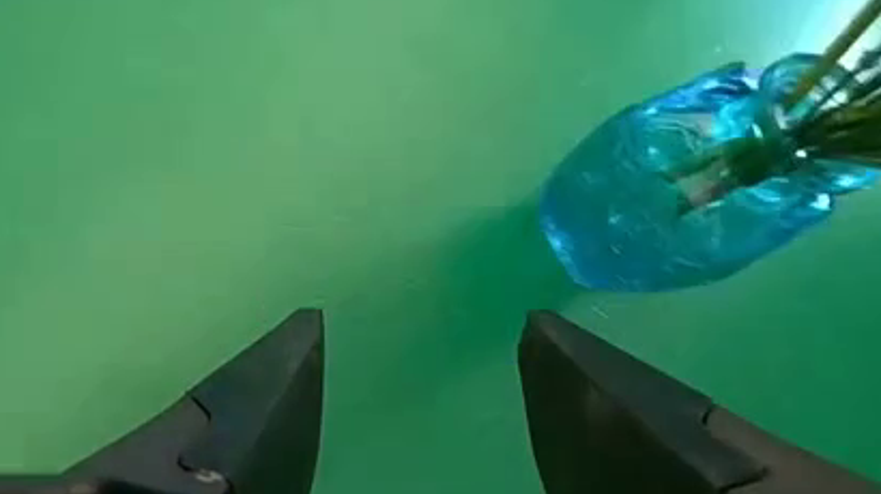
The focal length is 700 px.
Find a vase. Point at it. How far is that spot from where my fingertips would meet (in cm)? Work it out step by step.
Where the fingertips would meet: at (403, 344), depth ≈ 11.0 cm
Vase: at (656, 226), depth ≈ 24.8 cm
Ahead = object depth - fingertip depth = 24.8 - 11.0 = 13.8 cm
Right of the fingertips ≈ 10.3 cm
Down from the fingertips ≈ -1.8 cm
Distance = √(ahead² + right² + down²) = √(13.8² + 10.3² + (-1.8)²) = 17.3 cm
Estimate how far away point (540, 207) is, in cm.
32.2
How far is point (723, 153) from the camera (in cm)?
23.0
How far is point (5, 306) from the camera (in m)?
0.25
